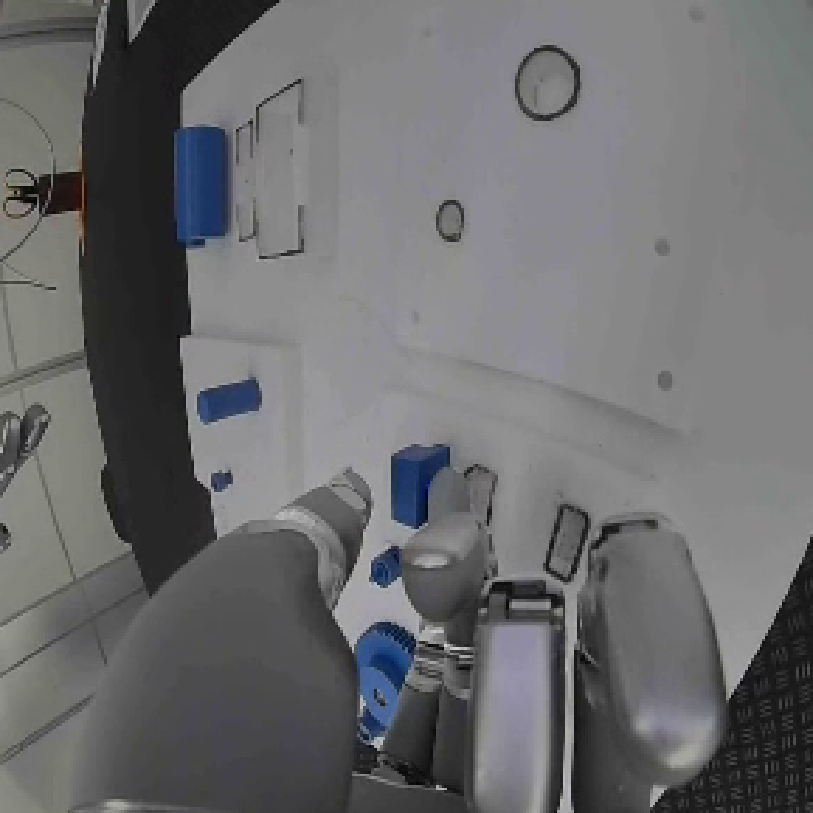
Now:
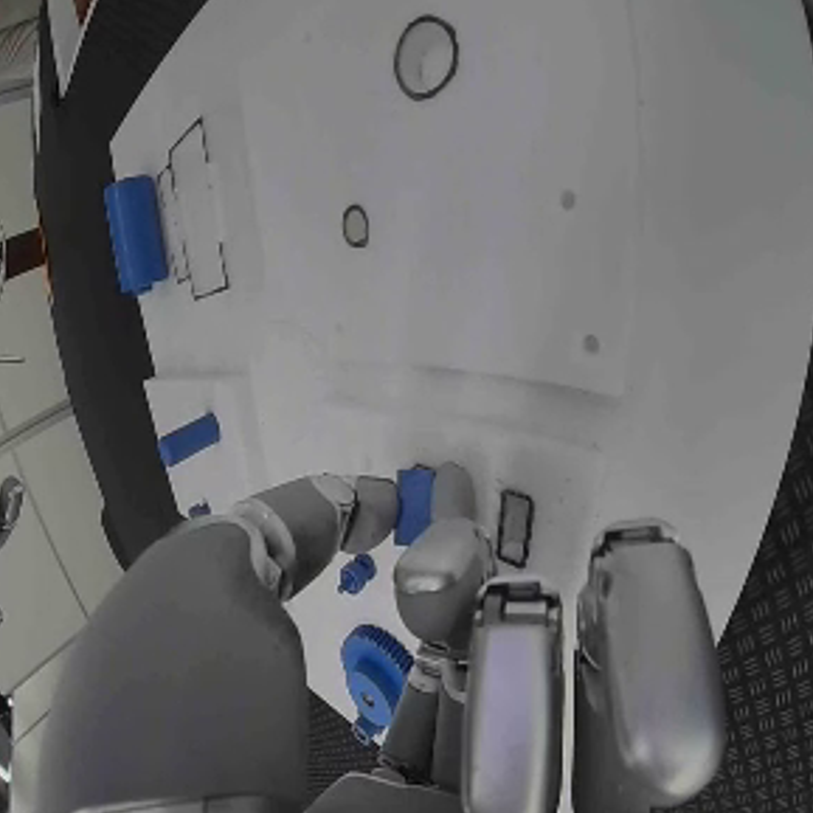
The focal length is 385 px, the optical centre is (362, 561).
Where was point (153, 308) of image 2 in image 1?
[203, 264]
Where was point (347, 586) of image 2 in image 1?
[377, 577]
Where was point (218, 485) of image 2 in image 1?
[248, 454]
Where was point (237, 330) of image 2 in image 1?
[297, 300]
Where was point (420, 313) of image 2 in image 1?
[504, 318]
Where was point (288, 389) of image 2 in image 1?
[344, 368]
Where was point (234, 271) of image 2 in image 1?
[311, 237]
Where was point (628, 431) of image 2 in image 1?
[685, 467]
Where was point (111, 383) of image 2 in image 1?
[130, 342]
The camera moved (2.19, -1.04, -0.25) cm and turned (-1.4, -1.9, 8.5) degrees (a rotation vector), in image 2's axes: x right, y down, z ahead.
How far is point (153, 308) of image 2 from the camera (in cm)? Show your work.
Match in image 1: (203, 264)
Lens distortion: too large to triangulate
Estimated depth: about 24.5 cm
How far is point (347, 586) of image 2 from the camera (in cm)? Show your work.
Match in image 1: (377, 577)
Lens distortion: small
Corrected for the turn = (377, 577) rotated by (1.4, 1.9, -8.5) degrees = (391, 564)
Parallax in x = 391 - 347 = 44 px
Pixels from centre = 391 - 362 = 29 px
Depth = (focal length * move right - pixels from centre * move ahead) / parallax = (385 * 2.19 - 29 * (-0.25)) / 44 = (843.15 - (-7.25)) / 44 = 850.4 / 44 = 19.3 cm
